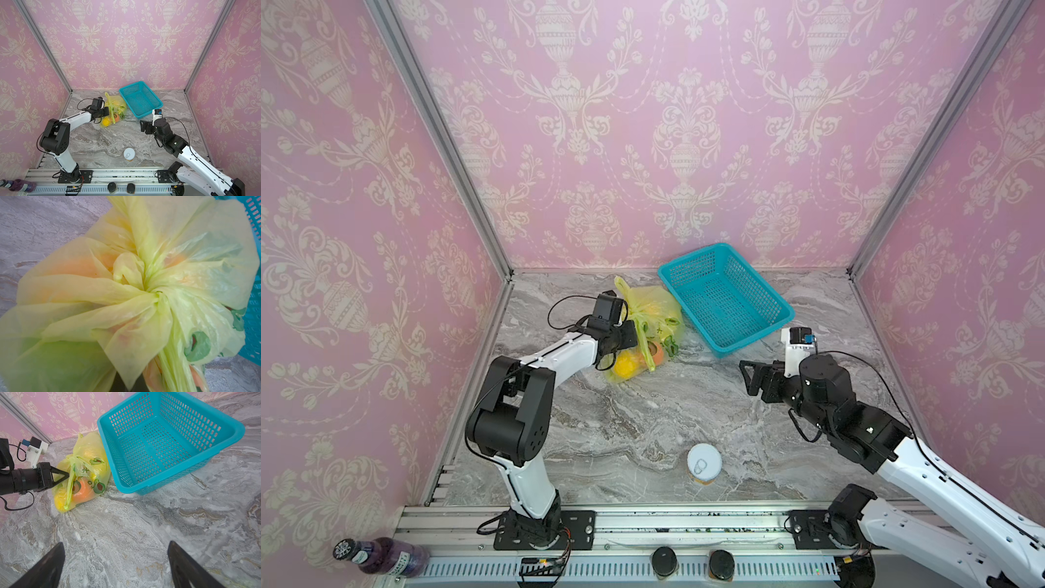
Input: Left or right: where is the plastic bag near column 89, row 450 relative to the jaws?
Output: Left
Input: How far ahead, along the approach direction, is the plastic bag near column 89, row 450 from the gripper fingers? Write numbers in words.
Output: Three hundred forty-three millimetres
